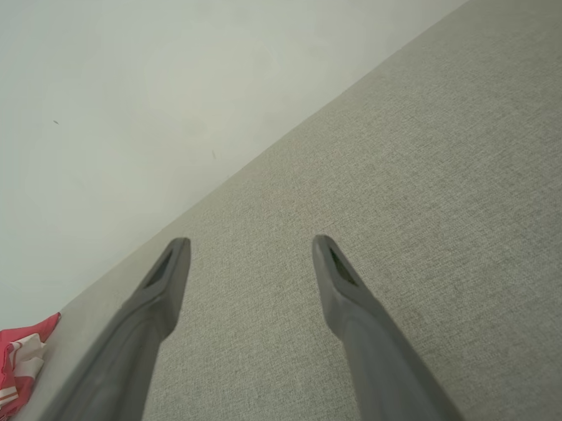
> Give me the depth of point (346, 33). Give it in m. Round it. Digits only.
0.56
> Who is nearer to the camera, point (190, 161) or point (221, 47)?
point (221, 47)
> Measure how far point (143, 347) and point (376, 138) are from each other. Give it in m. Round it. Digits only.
0.27
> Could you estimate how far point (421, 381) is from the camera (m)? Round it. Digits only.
0.06
